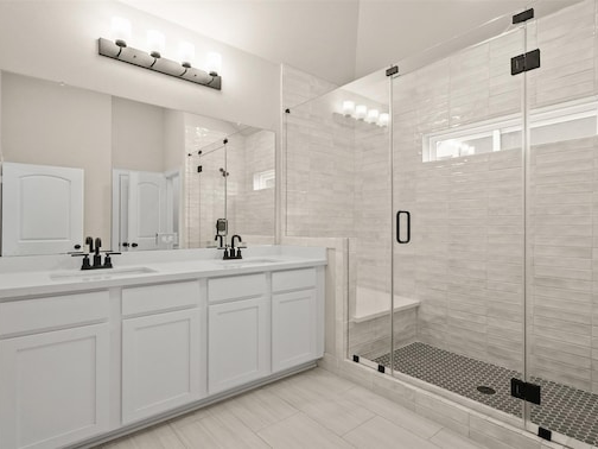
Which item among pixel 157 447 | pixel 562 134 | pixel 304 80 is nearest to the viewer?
pixel 157 447

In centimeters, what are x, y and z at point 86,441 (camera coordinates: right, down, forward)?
(-101, 103, 170)

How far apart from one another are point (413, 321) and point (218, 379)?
1800 millimetres

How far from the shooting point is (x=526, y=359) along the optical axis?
5.73 feet

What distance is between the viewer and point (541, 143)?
235cm

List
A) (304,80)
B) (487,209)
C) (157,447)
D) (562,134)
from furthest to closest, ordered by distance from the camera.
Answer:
(304,80) → (487,209) → (562,134) → (157,447)

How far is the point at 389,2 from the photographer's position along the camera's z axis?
2.87 meters

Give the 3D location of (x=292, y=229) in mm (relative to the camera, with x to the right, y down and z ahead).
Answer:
(-52, 49, 3163)

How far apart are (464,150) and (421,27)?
1.08m

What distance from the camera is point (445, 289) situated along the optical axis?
9.70 feet

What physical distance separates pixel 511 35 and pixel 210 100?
2159 mm

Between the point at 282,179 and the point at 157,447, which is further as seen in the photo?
the point at 282,179

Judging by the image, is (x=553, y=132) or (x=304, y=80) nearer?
(x=553, y=132)

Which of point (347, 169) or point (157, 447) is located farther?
point (347, 169)

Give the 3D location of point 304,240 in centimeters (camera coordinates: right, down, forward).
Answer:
(5, 13, 288)

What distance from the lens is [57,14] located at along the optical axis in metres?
2.10

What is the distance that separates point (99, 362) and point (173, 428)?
22.7 inches

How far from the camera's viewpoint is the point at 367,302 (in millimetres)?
3048

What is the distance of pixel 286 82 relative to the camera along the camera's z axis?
10.3 ft

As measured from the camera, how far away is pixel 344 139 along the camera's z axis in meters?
3.56

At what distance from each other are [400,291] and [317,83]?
86.0 inches

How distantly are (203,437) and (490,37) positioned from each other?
9.33 ft

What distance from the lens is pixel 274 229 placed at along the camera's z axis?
122 inches
